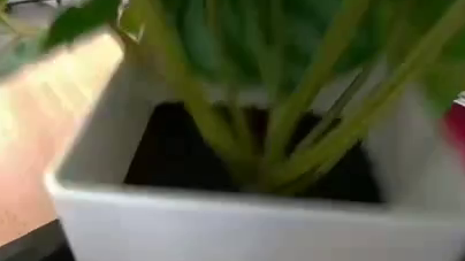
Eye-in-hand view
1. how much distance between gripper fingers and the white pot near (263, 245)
4.5cm
